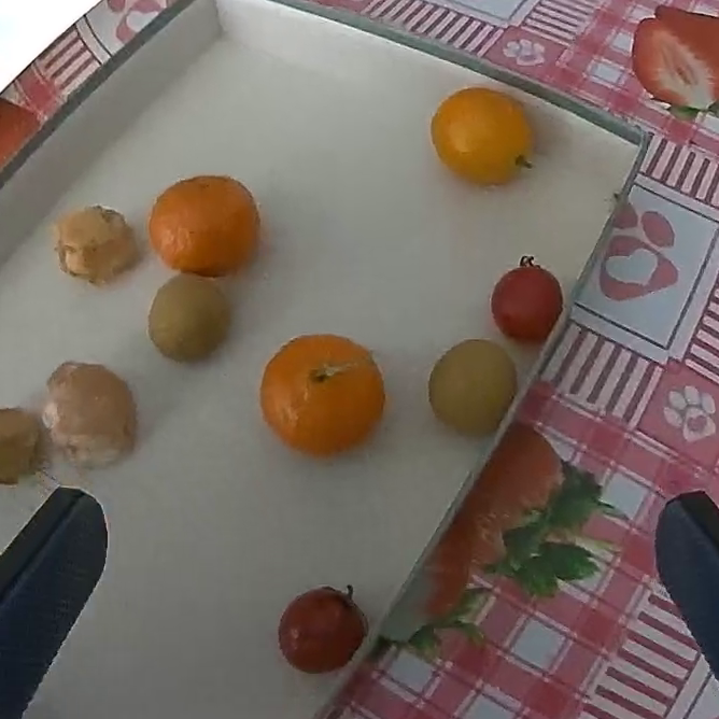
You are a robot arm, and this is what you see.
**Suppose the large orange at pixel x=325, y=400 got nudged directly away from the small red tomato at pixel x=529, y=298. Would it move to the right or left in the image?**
left

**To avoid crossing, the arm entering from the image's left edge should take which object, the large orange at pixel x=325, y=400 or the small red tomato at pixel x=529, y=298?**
the large orange

